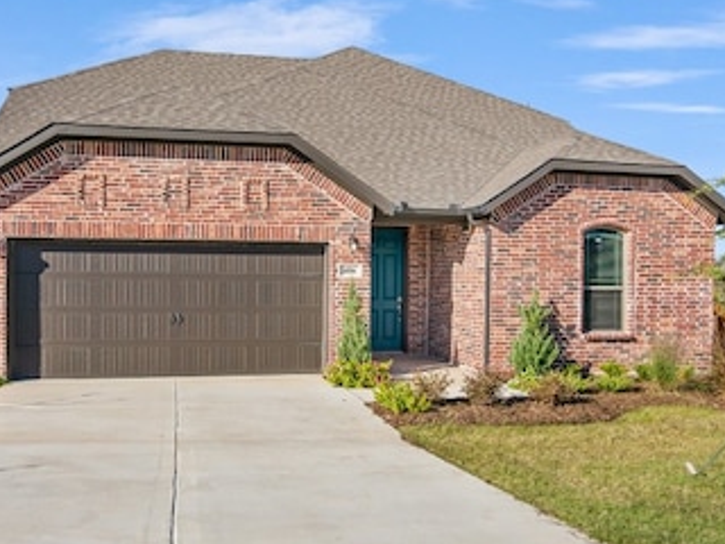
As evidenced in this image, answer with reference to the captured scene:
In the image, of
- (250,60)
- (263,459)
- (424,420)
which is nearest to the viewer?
(263,459)

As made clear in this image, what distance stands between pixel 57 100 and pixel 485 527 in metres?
15.0

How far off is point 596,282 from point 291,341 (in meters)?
5.54

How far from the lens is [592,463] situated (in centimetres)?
804

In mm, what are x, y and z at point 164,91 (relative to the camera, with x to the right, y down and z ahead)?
(-4150, -3763, 16856)

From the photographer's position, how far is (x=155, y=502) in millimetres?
6263

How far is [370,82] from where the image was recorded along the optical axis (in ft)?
65.3

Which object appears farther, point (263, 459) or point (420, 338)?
point (420, 338)

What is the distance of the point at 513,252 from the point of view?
14134 mm

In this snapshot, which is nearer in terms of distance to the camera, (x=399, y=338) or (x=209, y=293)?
(x=209, y=293)

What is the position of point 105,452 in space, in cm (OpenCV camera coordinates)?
(-255, 179, 799)

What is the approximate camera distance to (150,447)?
8212 mm

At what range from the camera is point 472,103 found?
19960mm

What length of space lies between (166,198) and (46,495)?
7422 millimetres

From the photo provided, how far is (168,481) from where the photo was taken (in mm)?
6902

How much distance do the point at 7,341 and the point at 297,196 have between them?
205 inches

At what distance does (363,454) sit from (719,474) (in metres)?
3.29

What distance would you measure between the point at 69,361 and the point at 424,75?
1196cm

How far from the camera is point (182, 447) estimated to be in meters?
8.25

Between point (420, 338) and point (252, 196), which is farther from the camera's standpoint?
point (420, 338)

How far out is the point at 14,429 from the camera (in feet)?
29.5

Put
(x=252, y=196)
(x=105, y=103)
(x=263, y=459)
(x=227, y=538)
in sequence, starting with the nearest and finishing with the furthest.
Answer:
(x=227, y=538), (x=263, y=459), (x=252, y=196), (x=105, y=103)

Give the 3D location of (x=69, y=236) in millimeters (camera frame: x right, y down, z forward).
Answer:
(-4699, -561, 12832)
